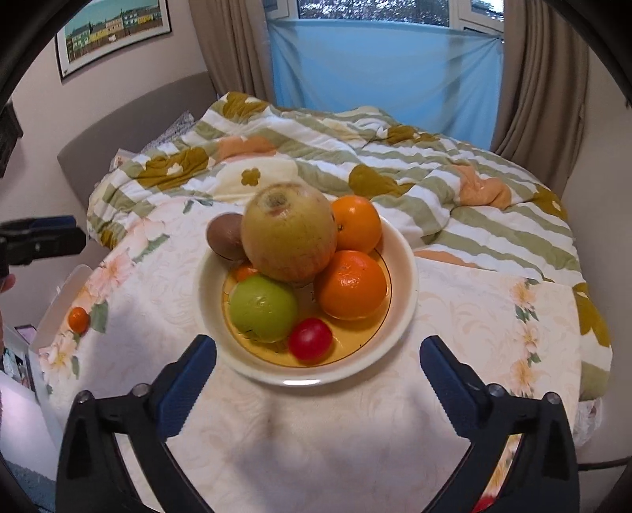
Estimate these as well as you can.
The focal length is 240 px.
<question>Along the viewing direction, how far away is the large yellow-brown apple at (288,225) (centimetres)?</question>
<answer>14 cm</answer>
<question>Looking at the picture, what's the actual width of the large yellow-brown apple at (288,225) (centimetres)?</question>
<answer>6 cm</answer>
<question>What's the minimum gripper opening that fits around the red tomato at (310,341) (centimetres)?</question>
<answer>3 cm</answer>
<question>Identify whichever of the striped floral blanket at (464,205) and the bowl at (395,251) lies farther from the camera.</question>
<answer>the striped floral blanket</answer>
